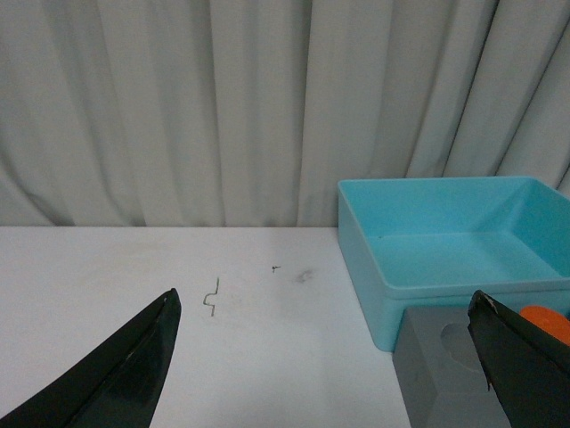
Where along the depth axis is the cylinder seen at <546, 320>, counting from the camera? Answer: 32.8 centimeters.
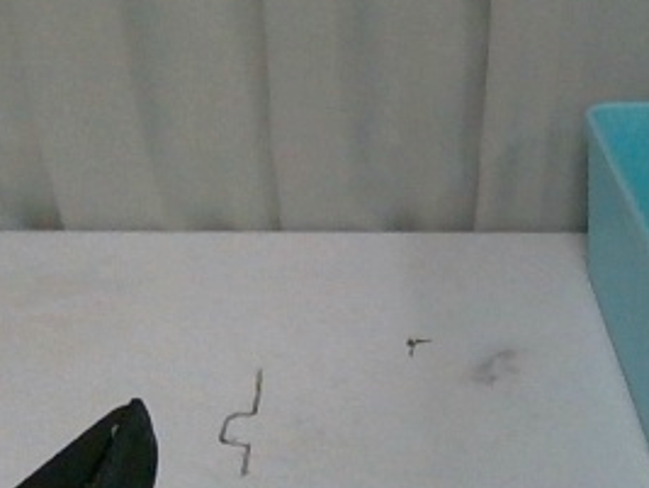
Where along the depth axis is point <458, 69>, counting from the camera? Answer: 53.2 centimeters.
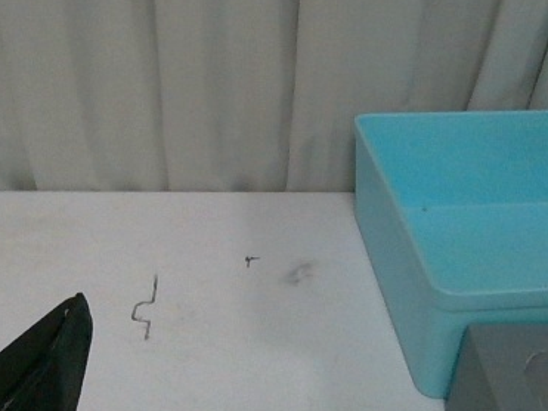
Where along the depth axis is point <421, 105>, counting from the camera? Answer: 55.3 centimeters.
